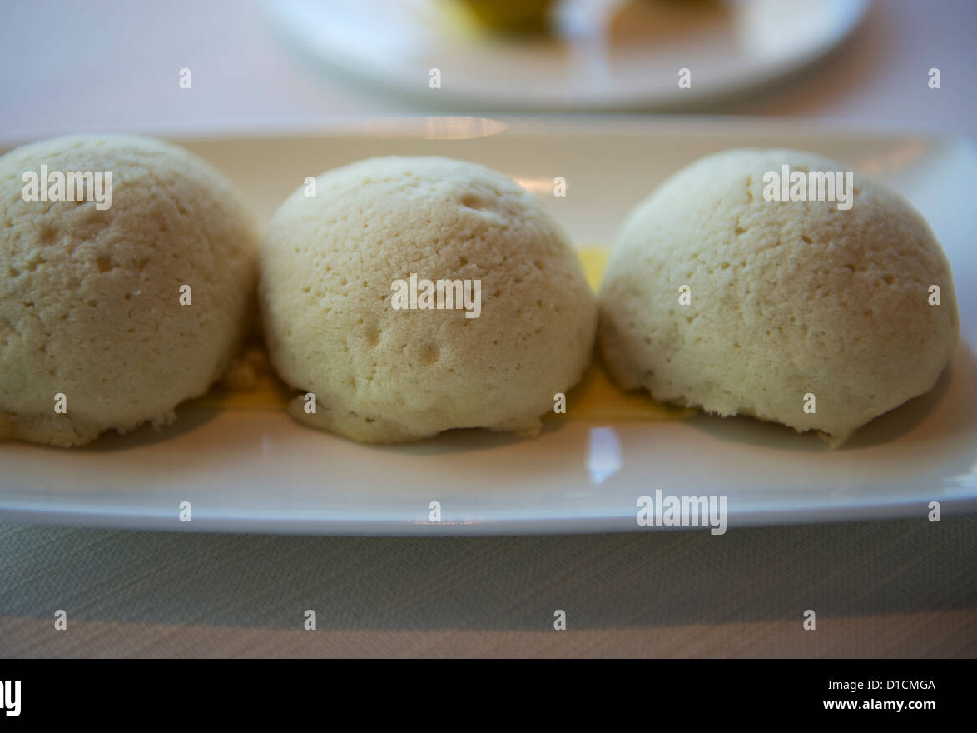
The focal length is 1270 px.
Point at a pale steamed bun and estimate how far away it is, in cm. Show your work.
Location: (778, 299)
Edges: (606, 276), (956, 321)
Apparent size = sqrt((956 - 606)^2 + (321 - 276)^2) = 353 px
True size: about 7.2 cm
Depth = focal length * true size / apparent size = 1270 * 7.2 / 353 = 25.9 cm
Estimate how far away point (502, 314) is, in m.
0.254
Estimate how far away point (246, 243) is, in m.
0.276
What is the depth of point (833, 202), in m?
0.262
